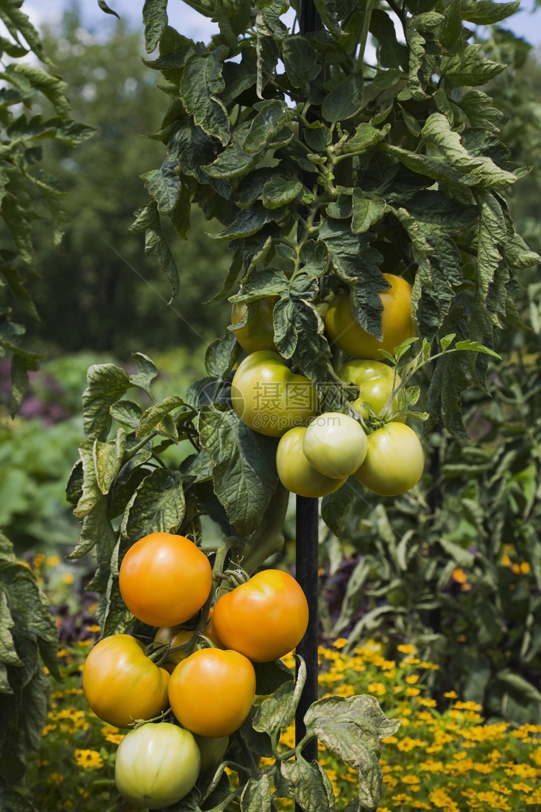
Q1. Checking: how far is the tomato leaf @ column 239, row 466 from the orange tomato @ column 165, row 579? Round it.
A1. 12 cm.

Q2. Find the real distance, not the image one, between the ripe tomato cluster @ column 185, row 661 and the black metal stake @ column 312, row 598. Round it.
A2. 16 cm.

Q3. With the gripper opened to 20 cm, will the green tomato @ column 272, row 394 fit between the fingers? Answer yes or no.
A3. Yes.

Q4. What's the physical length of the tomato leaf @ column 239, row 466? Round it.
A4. 10 cm.

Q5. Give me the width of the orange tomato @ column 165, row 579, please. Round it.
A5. 7 cm.

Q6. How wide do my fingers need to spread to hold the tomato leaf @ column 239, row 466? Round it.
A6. 5 cm.

